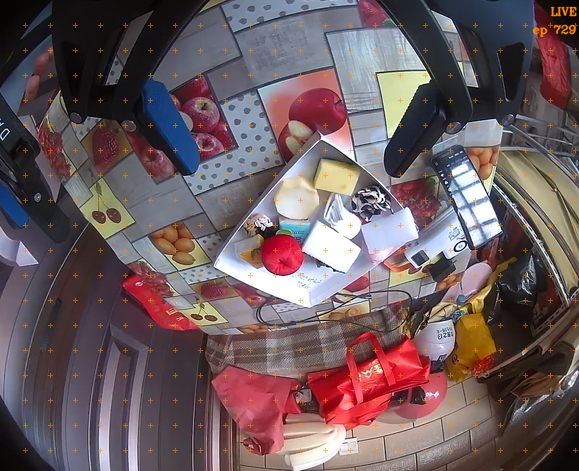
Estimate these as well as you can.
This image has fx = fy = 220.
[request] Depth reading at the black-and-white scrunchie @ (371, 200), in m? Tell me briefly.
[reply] Maybe 0.322 m.
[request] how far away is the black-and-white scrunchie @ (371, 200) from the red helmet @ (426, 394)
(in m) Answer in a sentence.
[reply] It's about 0.749 m.
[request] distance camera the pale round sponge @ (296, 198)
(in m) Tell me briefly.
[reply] About 0.328 m.
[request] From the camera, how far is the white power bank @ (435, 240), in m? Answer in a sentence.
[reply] The camera is 0.384 m from the white power bank @ (435, 240).
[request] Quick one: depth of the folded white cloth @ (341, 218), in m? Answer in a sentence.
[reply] That's 0.325 m.
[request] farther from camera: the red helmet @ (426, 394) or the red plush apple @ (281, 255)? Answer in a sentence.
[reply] The farther one is the red helmet.
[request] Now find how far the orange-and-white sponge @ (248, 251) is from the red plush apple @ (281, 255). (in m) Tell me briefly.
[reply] 0.063 m or so.
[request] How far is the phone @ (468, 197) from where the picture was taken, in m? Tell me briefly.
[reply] Depth: 0.261 m.
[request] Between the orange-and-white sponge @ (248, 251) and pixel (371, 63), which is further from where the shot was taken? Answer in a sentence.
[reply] I'd go with the orange-and-white sponge @ (248, 251).
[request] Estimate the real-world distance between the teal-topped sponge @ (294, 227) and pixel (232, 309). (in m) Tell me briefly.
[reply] Approximately 0.363 m.
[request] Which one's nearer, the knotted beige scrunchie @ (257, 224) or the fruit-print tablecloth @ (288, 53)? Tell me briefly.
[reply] the fruit-print tablecloth
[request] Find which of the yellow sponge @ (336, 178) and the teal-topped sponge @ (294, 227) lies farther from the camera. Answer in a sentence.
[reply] The teal-topped sponge is the more distant one.
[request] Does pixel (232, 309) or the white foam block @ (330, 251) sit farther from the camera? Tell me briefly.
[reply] Pixel (232, 309).
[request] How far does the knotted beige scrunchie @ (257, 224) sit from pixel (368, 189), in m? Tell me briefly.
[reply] Just about 0.182 m.
